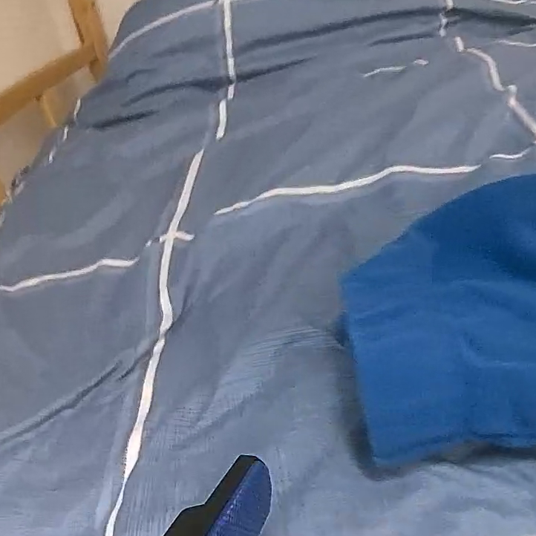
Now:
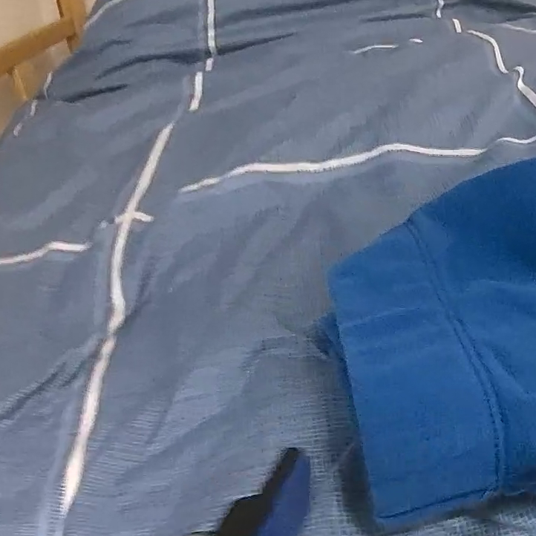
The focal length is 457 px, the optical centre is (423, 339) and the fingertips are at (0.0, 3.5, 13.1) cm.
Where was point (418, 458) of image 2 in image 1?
[403, 418]
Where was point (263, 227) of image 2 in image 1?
[287, 243]
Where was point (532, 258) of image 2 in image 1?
[504, 260]
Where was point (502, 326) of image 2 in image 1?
[471, 314]
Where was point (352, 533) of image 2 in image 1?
[357, 475]
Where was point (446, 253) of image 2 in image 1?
[432, 259]
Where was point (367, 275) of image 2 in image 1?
[370, 278]
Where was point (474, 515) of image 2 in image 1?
[454, 463]
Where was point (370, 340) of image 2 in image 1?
[369, 329]
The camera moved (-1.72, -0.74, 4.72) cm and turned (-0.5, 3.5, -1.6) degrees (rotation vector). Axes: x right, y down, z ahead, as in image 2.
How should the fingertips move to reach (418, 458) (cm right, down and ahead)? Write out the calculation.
Same point in image 1: (403, 418)
Lens distortion: small
Without the rotation = (403, 418) rotated by (0.5, -3.5, 1.6) degrees = (373, 413)
Disparity in x = 373 - 418 = -45 px
Pixels from centre = 373 - 423 = -50 px
Depth = (focal length · move right - pixels from centre · move ahead) / disparity = (457 · (-1.72) - (-50) · 4.72) / (-45) = (-786.04 - (-236)) / (-45) = -550.04 / (-45) = 12.2 cm
Right of the camera = (x - centre x) · depth / focal length = (418 - 423) · 12.2 / 457 = -0.1 cm
Down from the camera = (y - centre y) · depth / focal length = (458 - 339) · 12.2 / 457 = 3.2 cm
From the fingertips = (right, down, depth) - fingertips = (-0.1, 3.2, 12.2) - (0.0, 3.5, 13.1) = (-0.1, -0.3, -0.9) cm
Between the fingers? yes
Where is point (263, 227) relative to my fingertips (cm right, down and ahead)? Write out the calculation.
Same point in image 1: (287, 243)
Lens distortion: too large to triangulate
Estimated depth ≈ 24.9 cm
Right of the camera ≈ -9.3 cm
Down from the camera ≈ -6.5 cm
From the fingertips = (right, down, depth) - fingertips = (-9.3, -6.5, 24.9) - (0.0, 3.5, 13.1) = (-9.3, -10.0, 11.8) cm
Between the fingers? no
